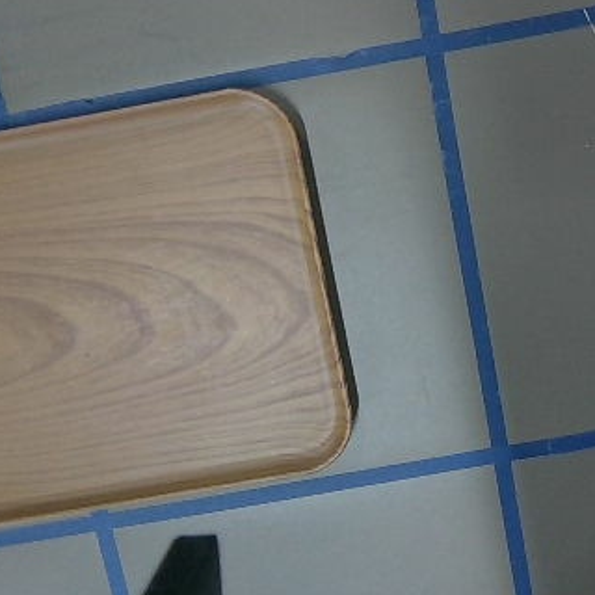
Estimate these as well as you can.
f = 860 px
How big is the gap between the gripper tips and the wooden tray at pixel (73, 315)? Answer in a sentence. The wooden tray is 392 millimeters away.
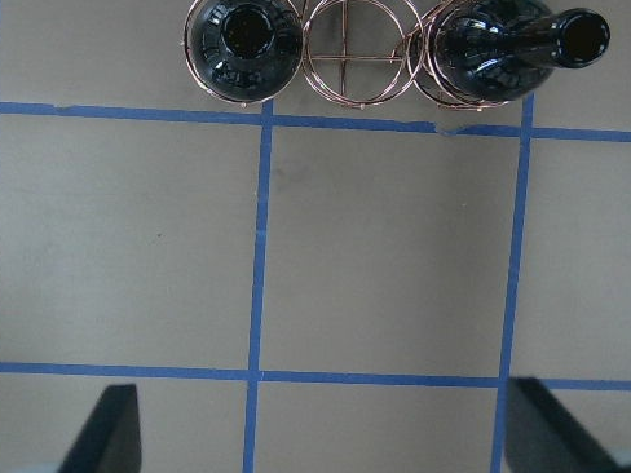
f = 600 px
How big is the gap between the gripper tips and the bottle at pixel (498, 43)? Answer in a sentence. The bottle at pixel (498, 43) is 267 millimeters away.
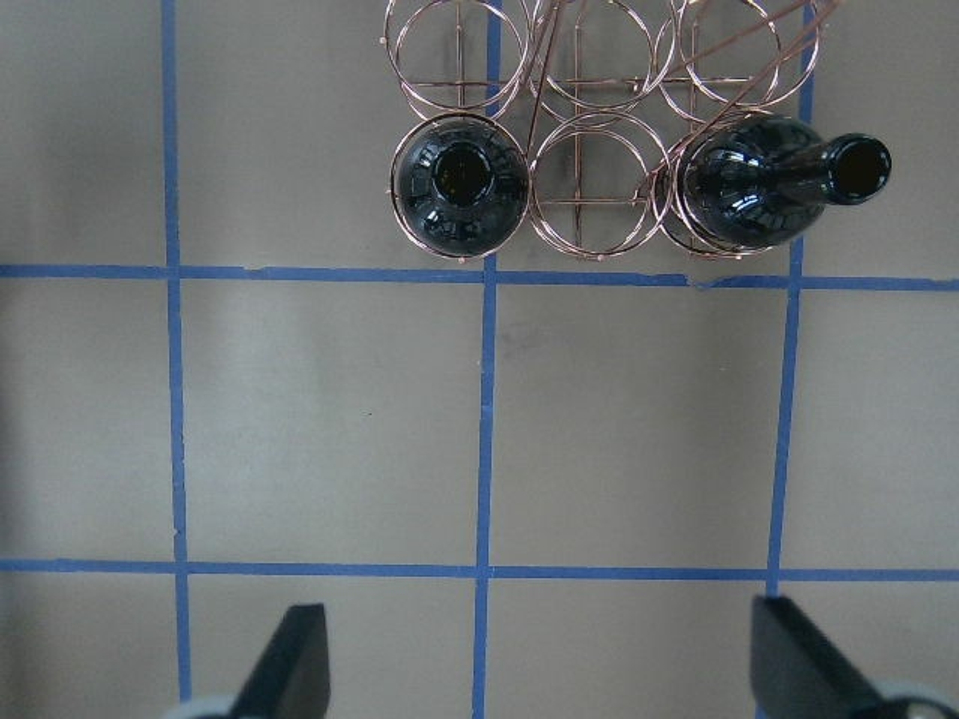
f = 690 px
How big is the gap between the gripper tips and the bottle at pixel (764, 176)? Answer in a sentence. The bottle at pixel (764, 176) is 271 millimeters away.
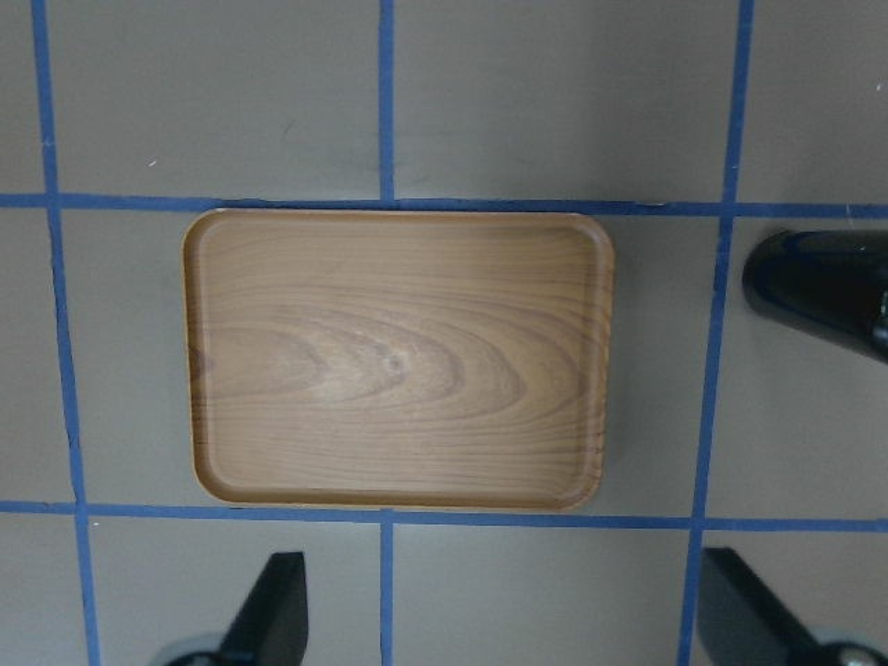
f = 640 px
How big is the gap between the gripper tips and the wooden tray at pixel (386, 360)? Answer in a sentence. The wooden tray is 327 millimeters away.
